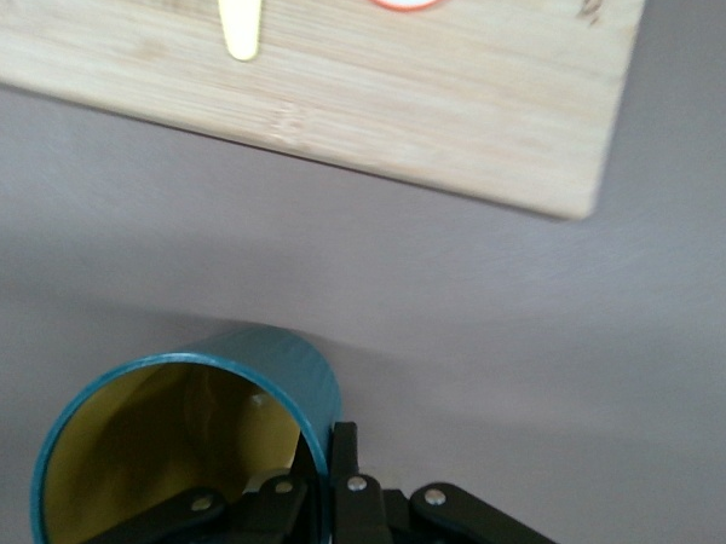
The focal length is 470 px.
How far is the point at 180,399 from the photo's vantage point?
204 mm

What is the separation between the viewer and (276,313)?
222 mm

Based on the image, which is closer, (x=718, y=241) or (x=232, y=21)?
(x=232, y=21)

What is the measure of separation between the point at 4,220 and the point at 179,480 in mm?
144

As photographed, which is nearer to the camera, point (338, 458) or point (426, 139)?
point (338, 458)

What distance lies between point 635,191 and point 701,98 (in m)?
0.056

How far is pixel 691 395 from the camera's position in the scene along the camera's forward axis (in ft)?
0.775

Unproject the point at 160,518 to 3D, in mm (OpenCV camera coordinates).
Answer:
(-45, 55, 103)

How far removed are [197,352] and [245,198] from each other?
104 mm

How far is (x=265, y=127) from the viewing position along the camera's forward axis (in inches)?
8.03

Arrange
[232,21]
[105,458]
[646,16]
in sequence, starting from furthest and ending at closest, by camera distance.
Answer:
[646,16]
[232,21]
[105,458]

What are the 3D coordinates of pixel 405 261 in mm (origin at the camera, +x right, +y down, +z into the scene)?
(21, -5, 225)

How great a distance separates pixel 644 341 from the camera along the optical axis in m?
0.233

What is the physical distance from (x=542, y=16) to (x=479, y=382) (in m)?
0.171

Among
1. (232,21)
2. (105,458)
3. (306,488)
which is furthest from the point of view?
(232,21)

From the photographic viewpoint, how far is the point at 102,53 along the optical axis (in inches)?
7.85

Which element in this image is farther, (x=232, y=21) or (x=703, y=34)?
(x=703, y=34)

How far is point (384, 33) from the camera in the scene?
0.668 ft

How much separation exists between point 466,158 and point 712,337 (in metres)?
0.158

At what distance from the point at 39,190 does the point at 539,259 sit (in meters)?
0.238

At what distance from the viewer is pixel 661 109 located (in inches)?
9.00

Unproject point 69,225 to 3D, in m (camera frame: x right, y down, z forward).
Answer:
(-0.136, -0.022, 0.215)

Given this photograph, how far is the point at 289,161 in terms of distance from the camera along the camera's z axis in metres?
0.220
